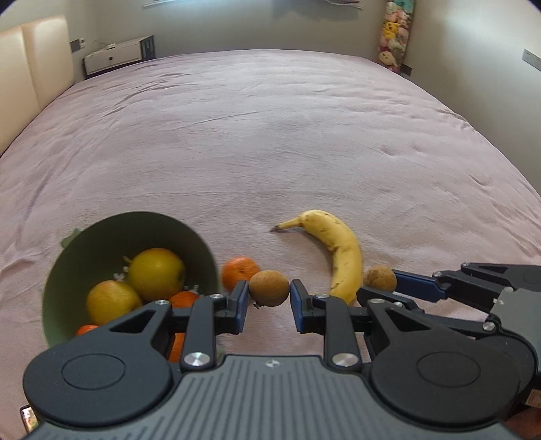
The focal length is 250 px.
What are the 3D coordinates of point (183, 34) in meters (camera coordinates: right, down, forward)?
(-0.720, -1.553, 1.517)

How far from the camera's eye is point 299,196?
392mm

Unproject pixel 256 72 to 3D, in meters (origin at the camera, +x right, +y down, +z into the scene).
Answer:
(-0.061, -0.581, 0.834)

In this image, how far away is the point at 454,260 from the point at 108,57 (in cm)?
207.3

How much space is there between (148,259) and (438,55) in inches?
94.78

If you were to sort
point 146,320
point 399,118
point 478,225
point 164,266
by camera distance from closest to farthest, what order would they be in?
1. point 146,320
2. point 164,266
3. point 478,225
4. point 399,118

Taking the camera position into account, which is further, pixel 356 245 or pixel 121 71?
pixel 121 71

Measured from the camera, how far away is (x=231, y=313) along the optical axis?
0.11 metres

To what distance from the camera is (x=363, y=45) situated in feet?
6.03

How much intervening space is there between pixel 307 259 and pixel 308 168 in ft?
0.63

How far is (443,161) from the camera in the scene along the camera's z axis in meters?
0.50

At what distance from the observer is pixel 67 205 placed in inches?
14.07

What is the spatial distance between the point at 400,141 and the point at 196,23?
6.353 ft

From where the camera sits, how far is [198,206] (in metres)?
0.37

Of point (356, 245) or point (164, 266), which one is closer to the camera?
point (164, 266)

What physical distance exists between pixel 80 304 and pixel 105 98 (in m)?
0.88

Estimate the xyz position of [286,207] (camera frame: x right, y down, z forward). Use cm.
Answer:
(2.1, -2.7, 37.5)

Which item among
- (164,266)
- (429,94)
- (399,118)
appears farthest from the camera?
(429,94)

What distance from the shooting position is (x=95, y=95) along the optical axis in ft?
2.54

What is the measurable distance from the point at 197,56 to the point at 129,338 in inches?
57.14

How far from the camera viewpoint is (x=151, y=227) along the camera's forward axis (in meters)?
0.26

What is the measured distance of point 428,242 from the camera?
0.34m

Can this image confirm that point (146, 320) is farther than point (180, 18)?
No
